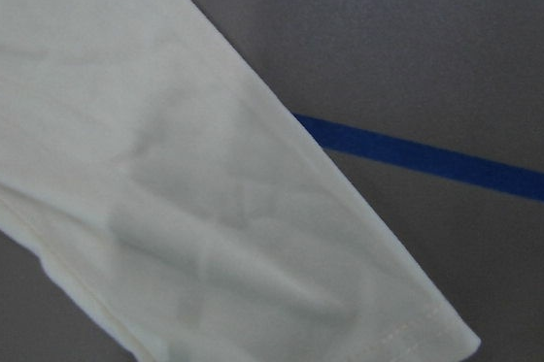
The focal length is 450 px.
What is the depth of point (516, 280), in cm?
16.1
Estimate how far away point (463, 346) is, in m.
0.157
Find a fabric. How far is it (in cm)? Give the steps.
Position in the image: (124, 146)
Endpoints: (49, 274), (263, 83)
Apparent span = √((263 − 49)² + (274 − 83)²) = 287 px
Actual span ≈ 11.0 cm
Depth = focal length × actual span / apparent span = 450 × 11.0 / 287 = 17.2 cm
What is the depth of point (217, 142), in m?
0.169
